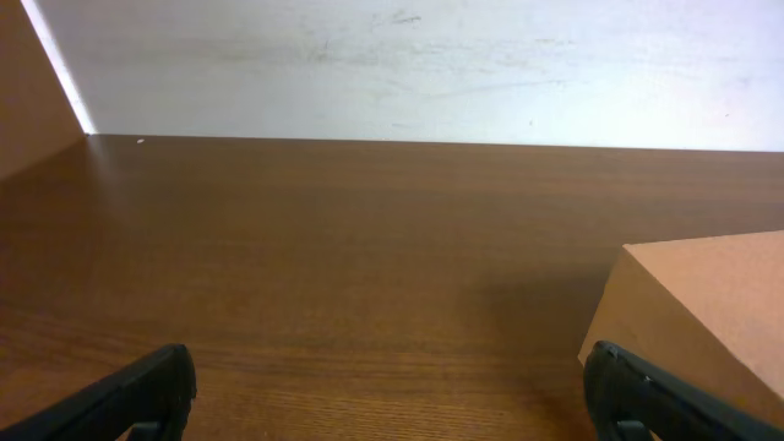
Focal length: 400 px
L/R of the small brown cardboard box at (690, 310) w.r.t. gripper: right
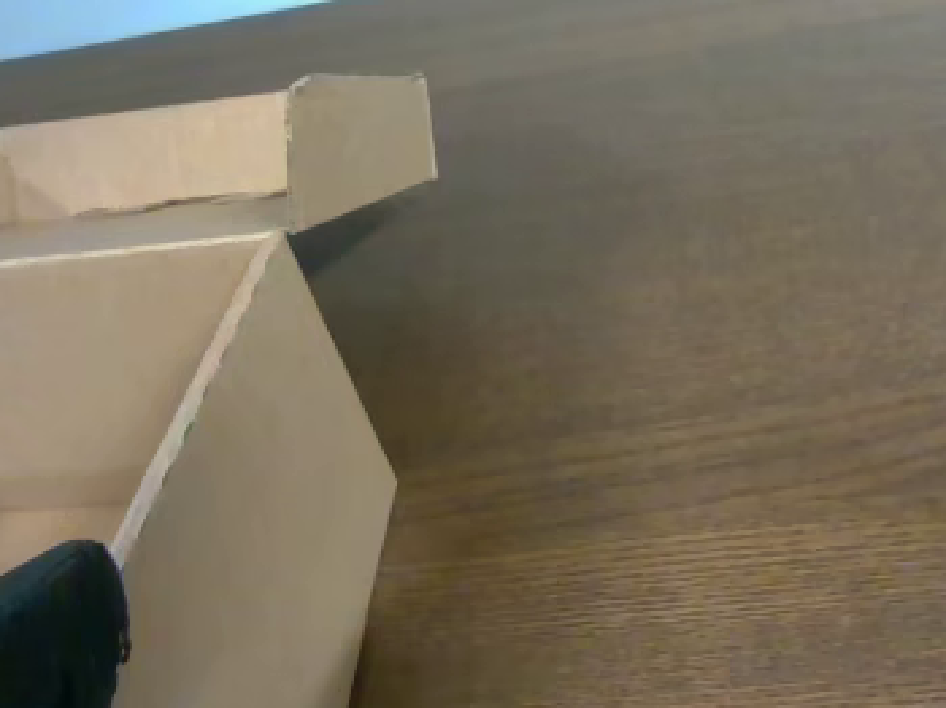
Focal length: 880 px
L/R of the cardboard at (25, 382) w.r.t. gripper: left
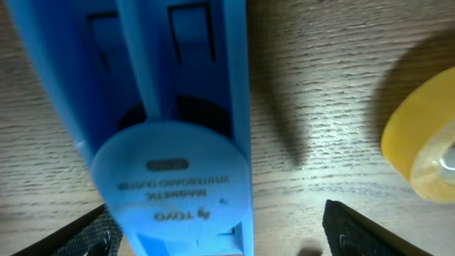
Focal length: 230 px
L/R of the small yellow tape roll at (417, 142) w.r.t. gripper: right
